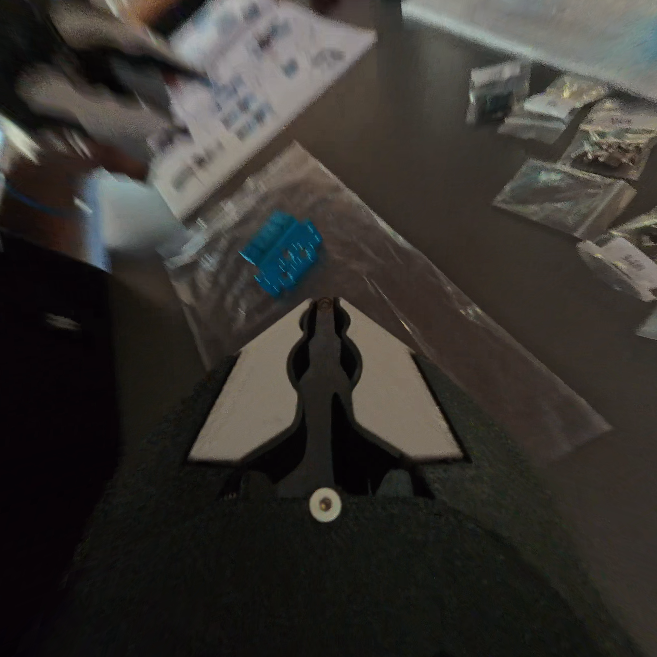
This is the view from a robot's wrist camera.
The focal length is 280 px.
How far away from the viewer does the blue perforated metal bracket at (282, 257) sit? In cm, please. 19.7
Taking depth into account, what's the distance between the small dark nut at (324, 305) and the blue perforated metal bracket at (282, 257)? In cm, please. 4.5
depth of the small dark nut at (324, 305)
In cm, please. 19.8
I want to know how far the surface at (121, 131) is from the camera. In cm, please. 18.1
